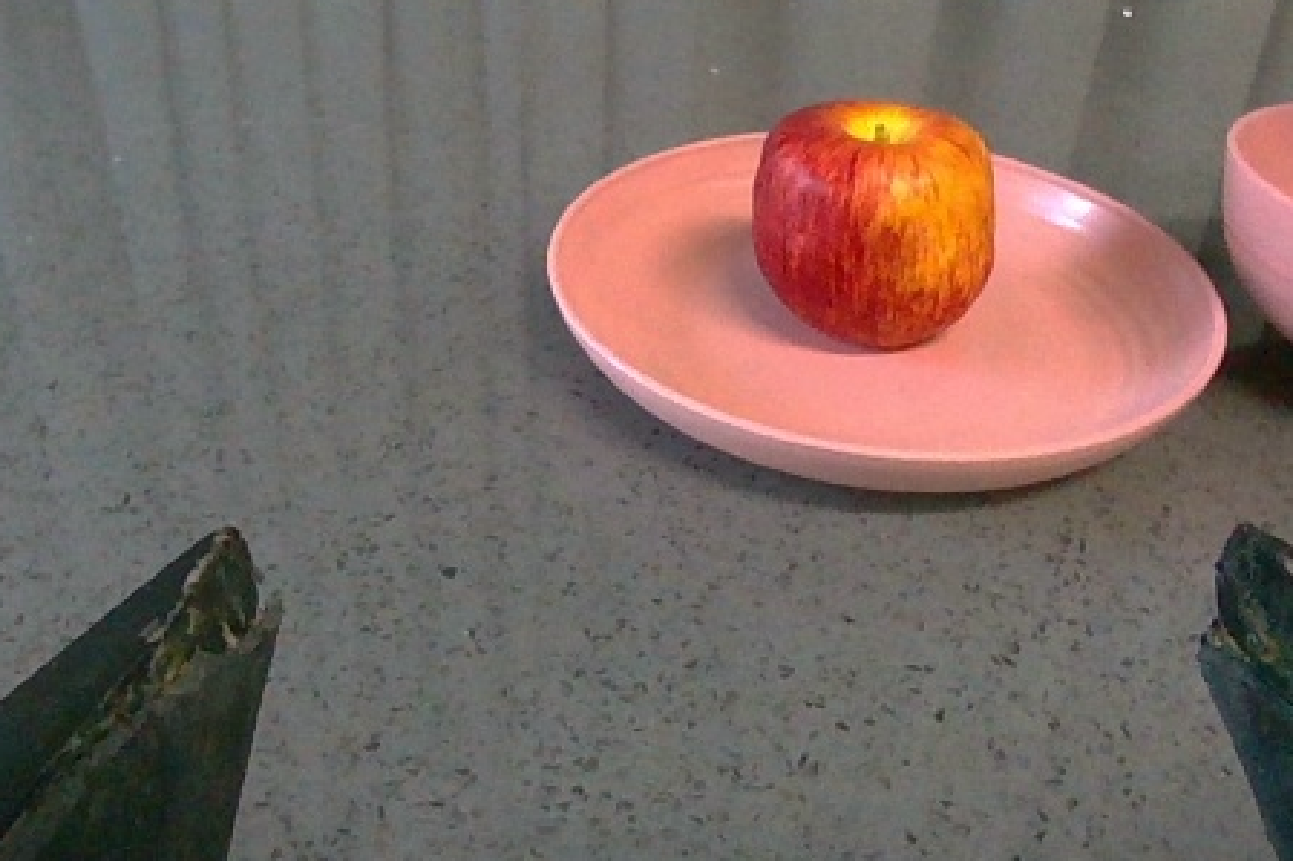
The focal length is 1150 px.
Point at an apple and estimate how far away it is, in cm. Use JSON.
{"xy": [873, 191], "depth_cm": 30.3}
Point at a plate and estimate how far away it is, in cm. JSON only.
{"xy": [1089, 341], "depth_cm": 34.0}
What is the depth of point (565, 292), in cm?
32.5
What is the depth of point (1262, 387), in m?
0.334
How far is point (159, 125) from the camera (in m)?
0.512
